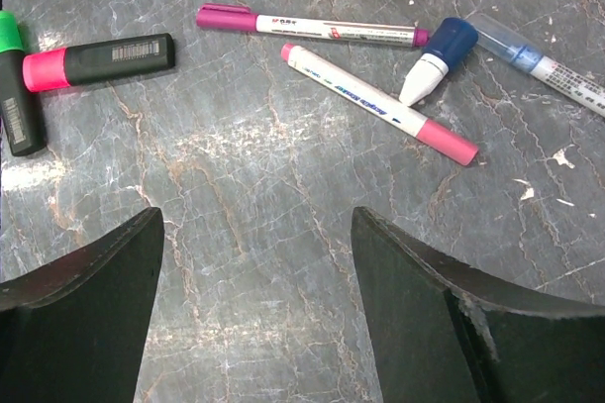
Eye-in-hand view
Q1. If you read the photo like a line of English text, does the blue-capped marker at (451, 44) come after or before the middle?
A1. after

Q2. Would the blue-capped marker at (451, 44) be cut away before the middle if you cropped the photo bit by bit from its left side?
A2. no

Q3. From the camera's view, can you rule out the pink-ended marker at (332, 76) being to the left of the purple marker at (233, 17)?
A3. yes

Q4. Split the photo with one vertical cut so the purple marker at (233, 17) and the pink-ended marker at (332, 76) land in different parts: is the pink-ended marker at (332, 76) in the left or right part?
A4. right

